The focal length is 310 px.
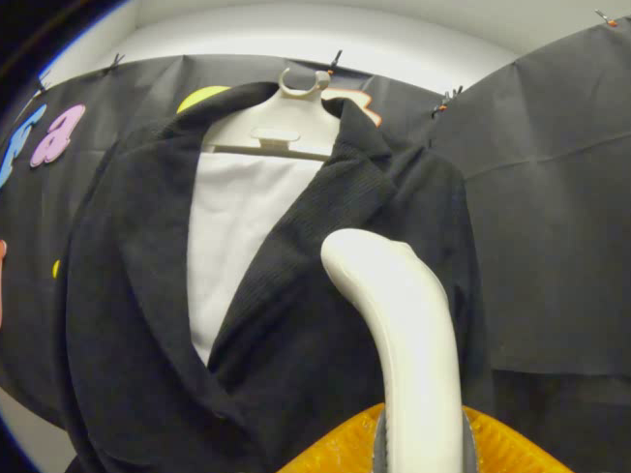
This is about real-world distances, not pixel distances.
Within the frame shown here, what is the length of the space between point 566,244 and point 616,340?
0.17 metres

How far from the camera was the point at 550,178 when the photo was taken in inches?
14.59

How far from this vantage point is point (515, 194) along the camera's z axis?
0.43 m

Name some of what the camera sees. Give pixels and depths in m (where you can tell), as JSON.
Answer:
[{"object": "cream garment steamer", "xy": [410, 386]}, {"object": "white shirt", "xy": [236, 231], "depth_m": 0.238}, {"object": "white wall", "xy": [345, 37]}, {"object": "cream hanger", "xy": [284, 128]}, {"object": "black jacket", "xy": [267, 318], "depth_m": 0.206}]

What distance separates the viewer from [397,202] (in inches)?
9.90

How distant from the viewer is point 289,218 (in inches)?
8.77

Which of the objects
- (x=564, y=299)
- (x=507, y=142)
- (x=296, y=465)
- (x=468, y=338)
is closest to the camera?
(x=296, y=465)

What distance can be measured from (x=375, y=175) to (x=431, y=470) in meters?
0.23

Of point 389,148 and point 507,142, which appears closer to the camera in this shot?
point 389,148

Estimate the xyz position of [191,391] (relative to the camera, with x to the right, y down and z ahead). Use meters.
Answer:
(-0.094, 0.106, 0.171)

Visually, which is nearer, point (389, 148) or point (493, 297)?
point (389, 148)

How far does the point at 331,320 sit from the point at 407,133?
0.74 meters

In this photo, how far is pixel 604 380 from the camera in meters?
0.21

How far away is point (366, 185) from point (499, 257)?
12.96 inches

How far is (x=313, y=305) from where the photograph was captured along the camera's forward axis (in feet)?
0.70

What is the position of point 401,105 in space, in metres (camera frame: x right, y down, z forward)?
(0.205, -0.436, 0.801)

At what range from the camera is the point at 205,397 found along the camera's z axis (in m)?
0.17

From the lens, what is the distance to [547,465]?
4.9cm
